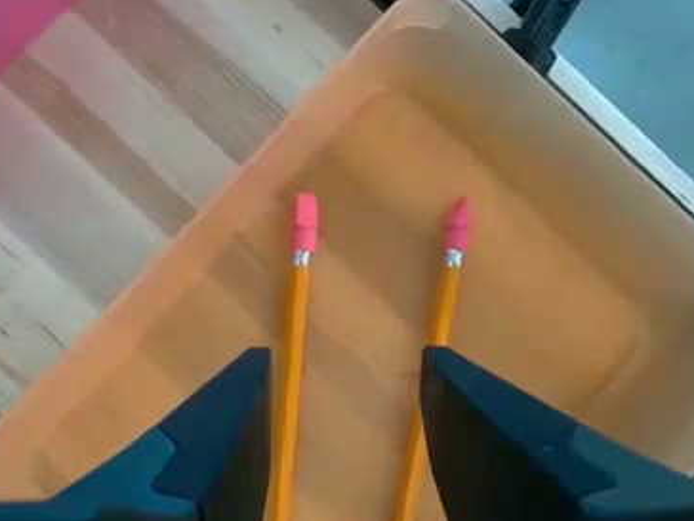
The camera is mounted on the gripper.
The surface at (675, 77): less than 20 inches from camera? no
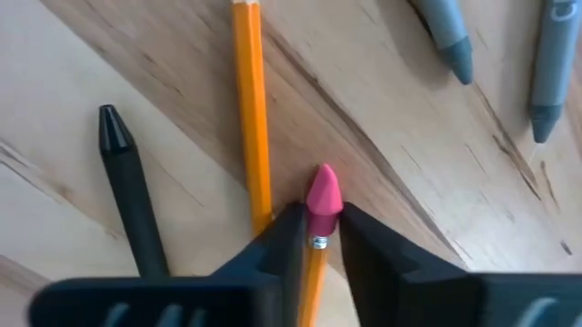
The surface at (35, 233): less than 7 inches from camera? yes
